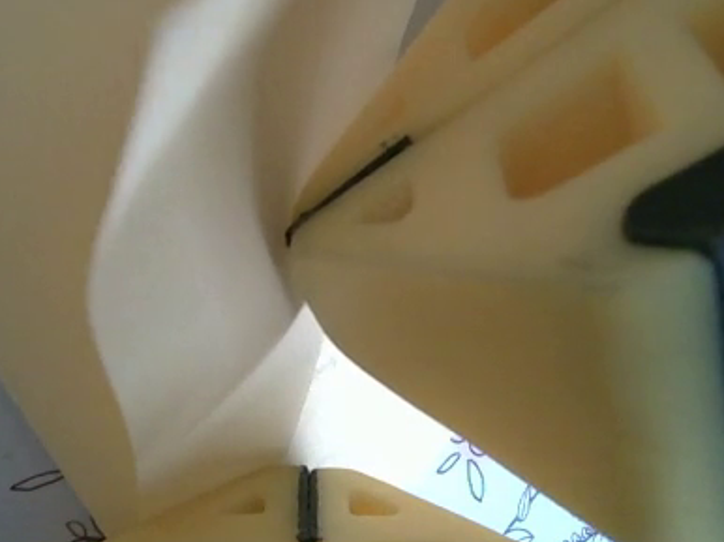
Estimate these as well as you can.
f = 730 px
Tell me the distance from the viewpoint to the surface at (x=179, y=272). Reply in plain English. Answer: From where the picture was taken, the surface at (x=179, y=272) is about 7.8 cm away.
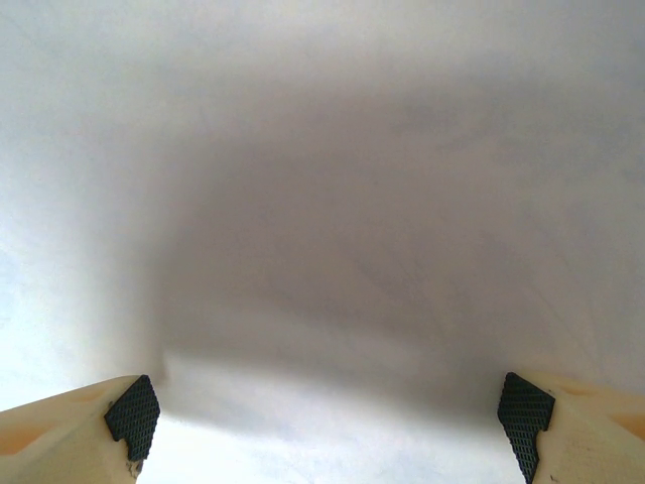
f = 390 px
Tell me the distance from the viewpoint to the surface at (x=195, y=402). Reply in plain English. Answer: From where the picture was taken, the surface at (x=195, y=402) is about 10.1 cm away.
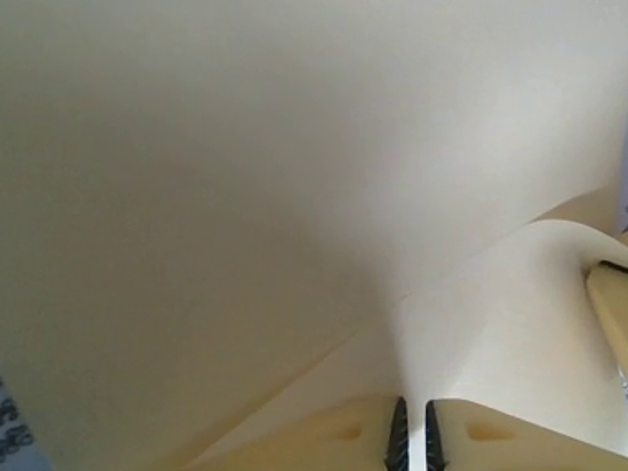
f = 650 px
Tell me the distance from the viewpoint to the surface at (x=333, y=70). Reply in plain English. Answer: From where the picture was taken, the surface at (x=333, y=70) is about 7.4 cm away.
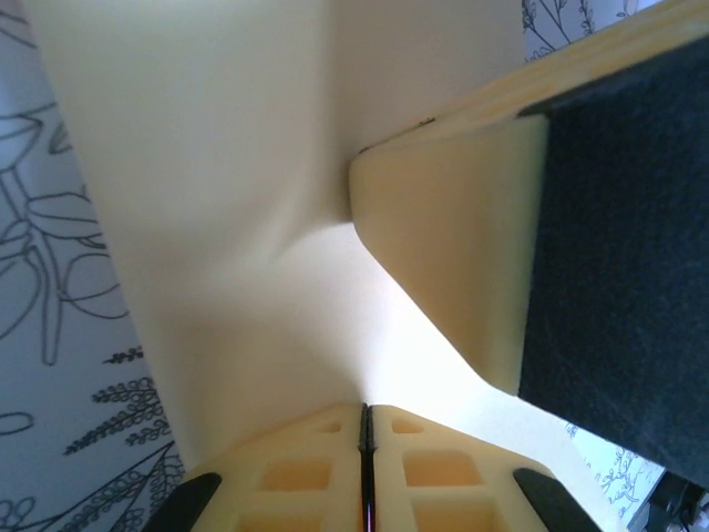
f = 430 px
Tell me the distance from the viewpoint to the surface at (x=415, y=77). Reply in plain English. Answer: From where the picture was taken, the surface at (x=415, y=77) is about 8.0 cm away.
